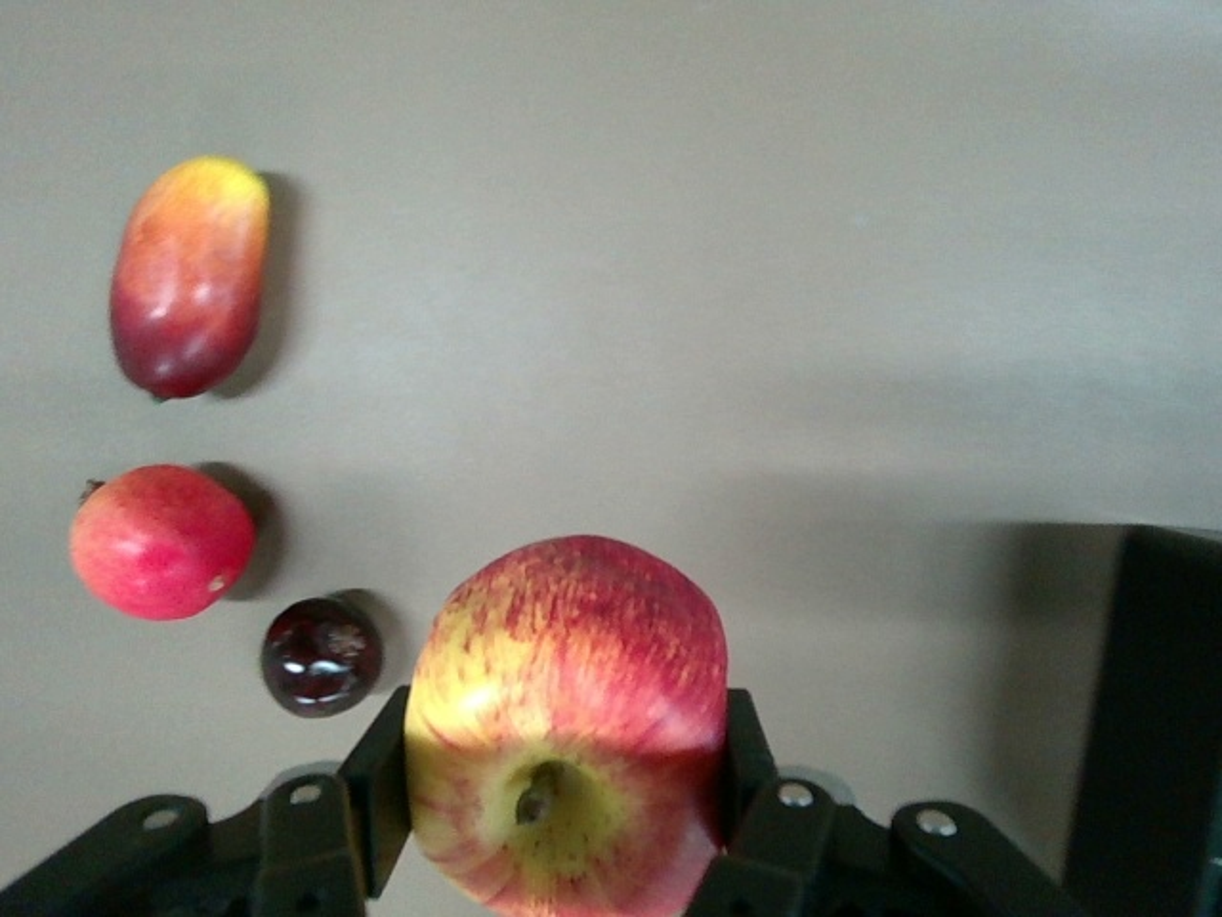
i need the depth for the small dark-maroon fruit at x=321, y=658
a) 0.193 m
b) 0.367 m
b) 0.367 m
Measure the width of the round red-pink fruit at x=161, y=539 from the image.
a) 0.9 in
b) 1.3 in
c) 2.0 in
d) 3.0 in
d) 3.0 in
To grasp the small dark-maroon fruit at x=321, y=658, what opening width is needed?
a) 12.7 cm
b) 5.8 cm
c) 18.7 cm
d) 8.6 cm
b) 5.8 cm
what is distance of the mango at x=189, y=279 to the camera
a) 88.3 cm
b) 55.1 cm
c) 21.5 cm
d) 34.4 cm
d) 34.4 cm
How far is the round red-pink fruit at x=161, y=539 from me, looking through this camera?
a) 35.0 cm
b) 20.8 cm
a) 35.0 cm
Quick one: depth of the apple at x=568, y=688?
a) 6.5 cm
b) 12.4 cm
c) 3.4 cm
b) 12.4 cm
